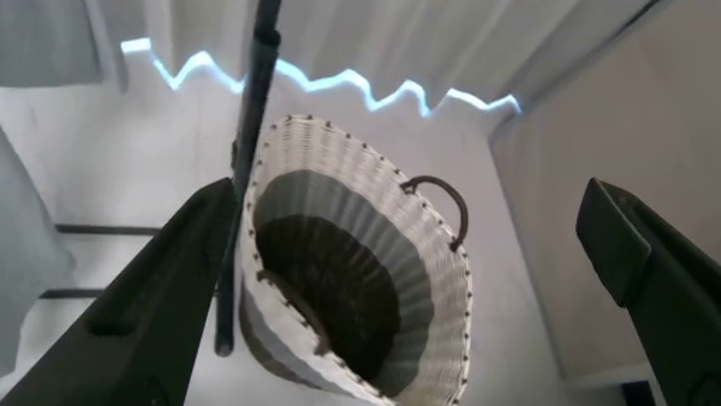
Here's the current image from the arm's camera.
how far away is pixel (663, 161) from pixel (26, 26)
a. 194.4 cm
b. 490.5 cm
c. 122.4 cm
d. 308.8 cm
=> c. 122.4 cm
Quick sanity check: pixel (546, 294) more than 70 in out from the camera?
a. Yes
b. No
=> b. No
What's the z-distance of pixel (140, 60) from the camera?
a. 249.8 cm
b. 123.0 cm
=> b. 123.0 cm
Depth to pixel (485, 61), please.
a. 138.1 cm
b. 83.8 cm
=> a. 138.1 cm
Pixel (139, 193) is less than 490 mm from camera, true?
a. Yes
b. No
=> b. No
